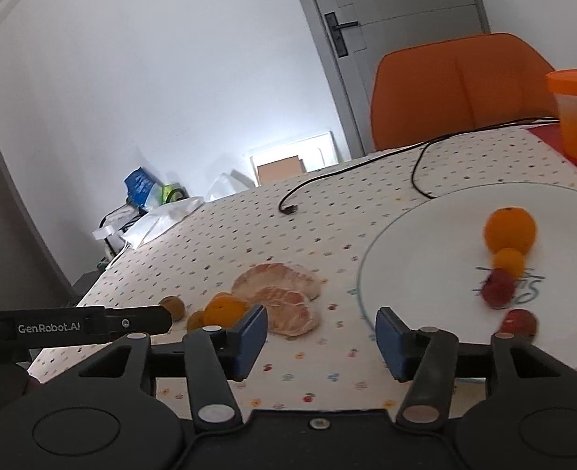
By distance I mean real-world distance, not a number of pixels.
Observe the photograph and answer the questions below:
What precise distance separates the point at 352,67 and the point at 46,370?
1.674m

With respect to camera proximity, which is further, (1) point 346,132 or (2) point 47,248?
(2) point 47,248

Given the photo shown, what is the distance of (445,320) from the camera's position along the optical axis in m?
0.209

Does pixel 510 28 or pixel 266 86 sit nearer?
pixel 510 28

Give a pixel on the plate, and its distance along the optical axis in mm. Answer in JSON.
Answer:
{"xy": [404, 249], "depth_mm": 260}

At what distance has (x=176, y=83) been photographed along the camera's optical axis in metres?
1.738

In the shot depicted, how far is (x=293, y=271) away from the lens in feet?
1.025

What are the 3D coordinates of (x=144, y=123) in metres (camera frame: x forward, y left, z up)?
(1.883, 0.874, 0.653)

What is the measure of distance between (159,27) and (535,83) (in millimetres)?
1812

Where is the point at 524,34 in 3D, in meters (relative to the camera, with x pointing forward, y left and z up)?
(0.977, -0.923, 0.806)

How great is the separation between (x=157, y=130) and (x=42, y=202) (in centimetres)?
137.3

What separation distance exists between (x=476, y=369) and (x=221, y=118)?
189.6 centimetres

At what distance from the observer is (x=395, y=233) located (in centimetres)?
26.8

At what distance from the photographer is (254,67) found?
1636 millimetres

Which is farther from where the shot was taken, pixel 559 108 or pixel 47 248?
pixel 47 248

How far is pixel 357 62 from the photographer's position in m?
1.526

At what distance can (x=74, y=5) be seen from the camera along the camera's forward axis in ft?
5.049

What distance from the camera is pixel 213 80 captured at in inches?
66.92
